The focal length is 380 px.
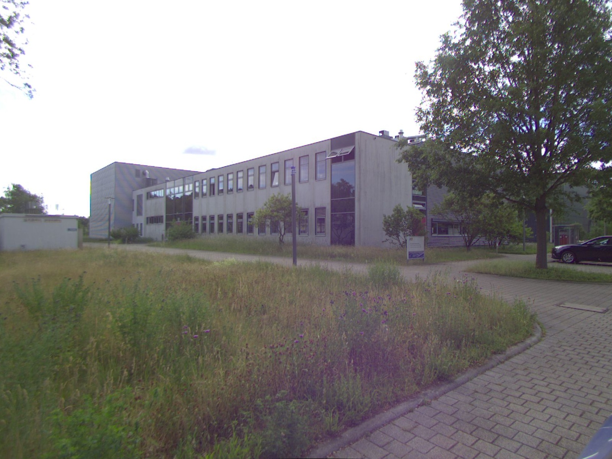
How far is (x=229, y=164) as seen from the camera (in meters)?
38.1

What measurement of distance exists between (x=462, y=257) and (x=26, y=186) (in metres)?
87.0

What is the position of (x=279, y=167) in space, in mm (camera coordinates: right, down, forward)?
(-2242, -5016, 31820)

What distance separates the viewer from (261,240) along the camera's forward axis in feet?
90.7

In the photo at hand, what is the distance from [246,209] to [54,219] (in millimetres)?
14780

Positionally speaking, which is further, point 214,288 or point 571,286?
point 571,286

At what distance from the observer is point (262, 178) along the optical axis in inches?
1554

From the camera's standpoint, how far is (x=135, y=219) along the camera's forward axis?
60638 millimetres

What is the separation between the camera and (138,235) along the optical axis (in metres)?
59.4

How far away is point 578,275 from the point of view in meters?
12.0

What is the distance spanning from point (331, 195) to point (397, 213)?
566cm

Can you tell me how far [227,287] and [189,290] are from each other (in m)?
0.74

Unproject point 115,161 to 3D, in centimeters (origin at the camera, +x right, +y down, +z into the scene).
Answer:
(-3003, -1029, 6094)

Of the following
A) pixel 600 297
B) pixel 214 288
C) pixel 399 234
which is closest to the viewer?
pixel 214 288

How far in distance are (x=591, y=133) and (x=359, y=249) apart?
11318 mm

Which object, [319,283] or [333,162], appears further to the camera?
[333,162]

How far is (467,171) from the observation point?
12.9 metres

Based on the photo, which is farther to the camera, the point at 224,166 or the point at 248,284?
the point at 224,166

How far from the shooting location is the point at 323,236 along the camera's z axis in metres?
27.6

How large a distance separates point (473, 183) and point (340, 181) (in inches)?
586

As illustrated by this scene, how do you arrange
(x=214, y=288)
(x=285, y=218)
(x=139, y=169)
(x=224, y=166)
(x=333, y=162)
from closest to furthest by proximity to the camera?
(x=214, y=288)
(x=285, y=218)
(x=333, y=162)
(x=224, y=166)
(x=139, y=169)

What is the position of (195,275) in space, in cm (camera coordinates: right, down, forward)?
(-307, 124, 1068)

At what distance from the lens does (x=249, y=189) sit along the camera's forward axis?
35224 mm
